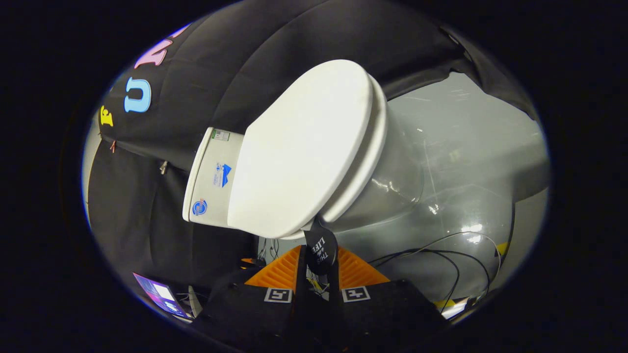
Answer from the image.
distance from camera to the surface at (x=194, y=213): 34.9 cm
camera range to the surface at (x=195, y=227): 89.1 cm
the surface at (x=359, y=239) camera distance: 53.3 cm
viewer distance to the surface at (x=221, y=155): 44.8 cm
